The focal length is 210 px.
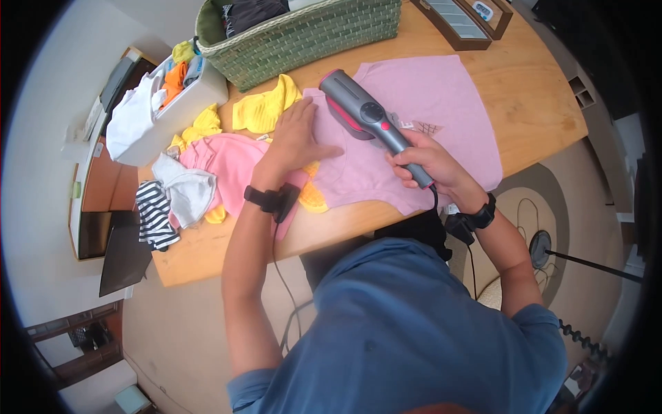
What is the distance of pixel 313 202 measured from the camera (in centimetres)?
39.6

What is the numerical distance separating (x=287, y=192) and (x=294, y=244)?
0.108 metres

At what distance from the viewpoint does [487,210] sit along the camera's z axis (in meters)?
0.271

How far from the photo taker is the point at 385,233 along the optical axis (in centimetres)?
66.9

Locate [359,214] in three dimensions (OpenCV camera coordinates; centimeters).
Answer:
(6.0, 1.0, 38.8)

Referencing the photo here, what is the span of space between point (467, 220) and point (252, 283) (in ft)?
1.219

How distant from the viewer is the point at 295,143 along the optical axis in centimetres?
32.9

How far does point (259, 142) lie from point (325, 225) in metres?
0.208

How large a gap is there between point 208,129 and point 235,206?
7.80 inches

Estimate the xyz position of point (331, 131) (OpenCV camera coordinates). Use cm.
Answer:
(0.9, -14.8, 38.8)

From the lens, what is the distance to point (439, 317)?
206mm

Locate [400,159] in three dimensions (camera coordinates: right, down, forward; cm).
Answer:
(10.4, -6.9, 28.1)

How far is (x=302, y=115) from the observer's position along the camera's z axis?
358mm

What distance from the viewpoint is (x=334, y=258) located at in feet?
1.895

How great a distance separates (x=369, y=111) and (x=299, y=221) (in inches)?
9.10

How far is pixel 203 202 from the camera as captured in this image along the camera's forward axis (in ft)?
1.302

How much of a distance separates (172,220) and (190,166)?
5.34 inches

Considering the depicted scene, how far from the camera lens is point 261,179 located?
1.036 feet
